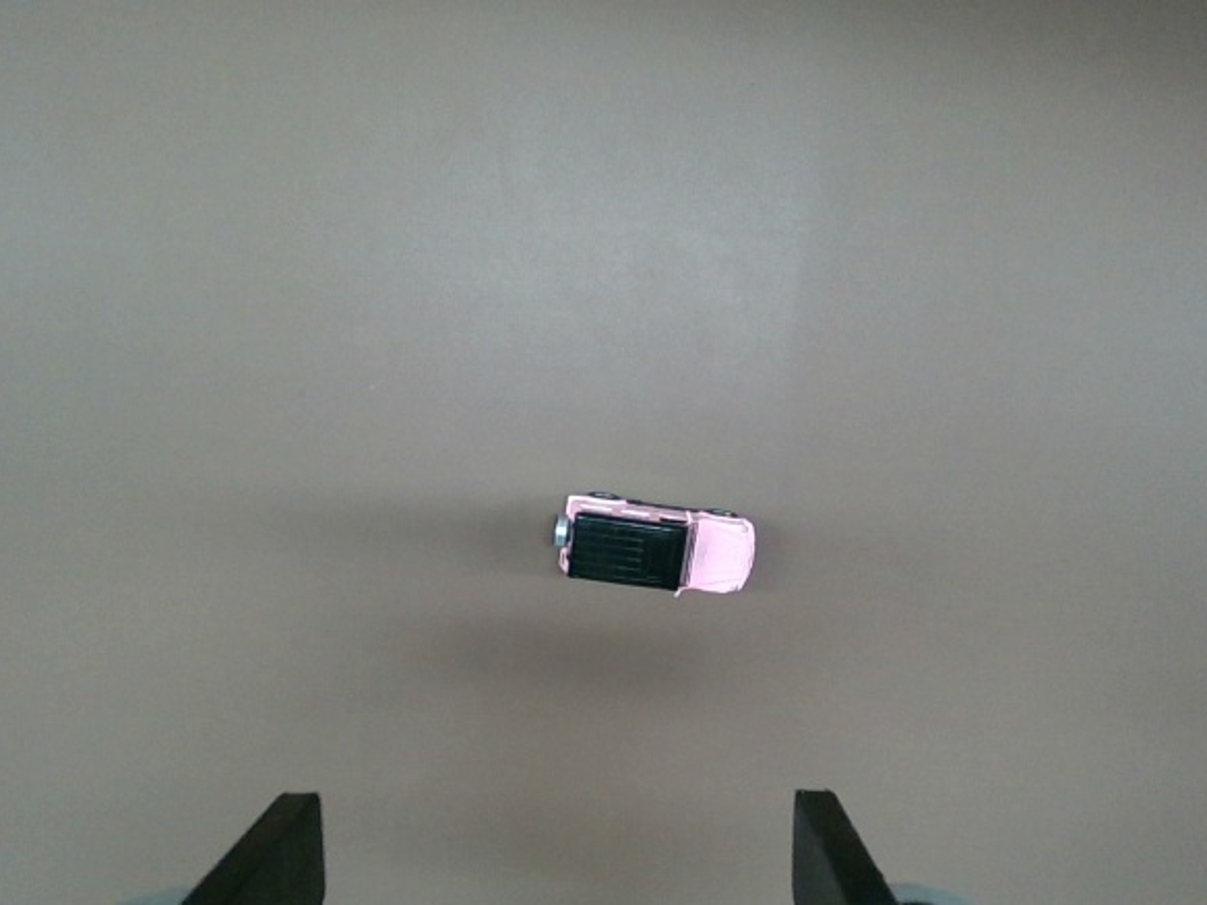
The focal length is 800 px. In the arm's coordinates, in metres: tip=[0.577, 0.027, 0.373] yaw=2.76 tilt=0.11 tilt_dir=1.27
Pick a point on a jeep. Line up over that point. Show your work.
Jeep: at (656, 548)
Where the gripper would land: (588, 497)
Gap right in the picture ≈ 0.041 m
Gap up in the picture ≈ -0.030 m
Picture right, in the arm's axes = (cos(yaw), sin(yaw)) = (cos(2.76), sin(2.76)) = (-0.928, 0.372)
Picture up, in the arm's axes = (-sin(yaw), cos(yaw)) = (-0.372, -0.928)
Move = gap right × picture right + gap up × picture up = 0.041 × (-0.928, 0.372) + (-0.030) × (-0.372, -0.928) = (-0.027, 0.043) m
Goal = tip + move = (0.577, 0.027) + (-0.027, 0.043) = (0.550, 0.070) m
Length of the move = √((-0.027)² + 0.043²) = 0.051 m
Lined up before moving (within 0.02 m)? 0.051 ≥ 0.02, so no
